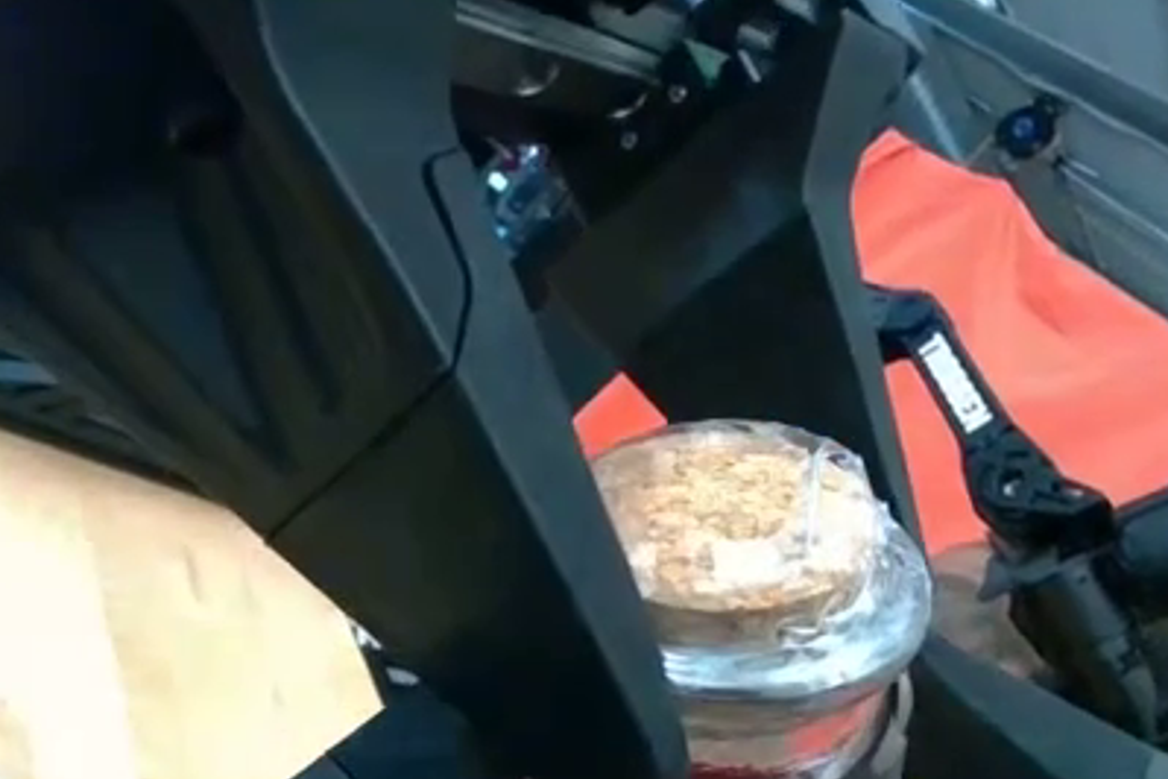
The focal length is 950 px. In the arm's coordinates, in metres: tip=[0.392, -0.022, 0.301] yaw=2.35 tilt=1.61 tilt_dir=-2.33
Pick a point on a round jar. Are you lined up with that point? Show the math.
Round jar: at (742, 710)
Going straight down, the gripper lands: below the image
Error right in the image ≈ -0.007 m
Error up in the image ≈ -0.028 m, ignoring height (the point only appears above the landing spot because of the viewpoint)
Image right, in the arm's axes = (cos(yaw), sin(yaw)) = (cos(2.35), sin(2.35)) = (-0.703, 0.711)
Image up, in the arm's axes = (-sin(yaw), cos(yaw)) = (-0.711, -0.703)
Move = error right * image right + error up * image up = -0.007 * (-0.703, 0.711) + (-0.028) * (-0.711, -0.703) = (0.025, 0.015) m
Target = tip + move = (0.392, -0.022) + (0.025, 0.015) = (0.417, -0.007) m
Length of the move = sqrt(0.025^2 + 0.015^2) = 0.029 m
Lined up (within 0.02 m)? 0.029 >= 0.02, so no
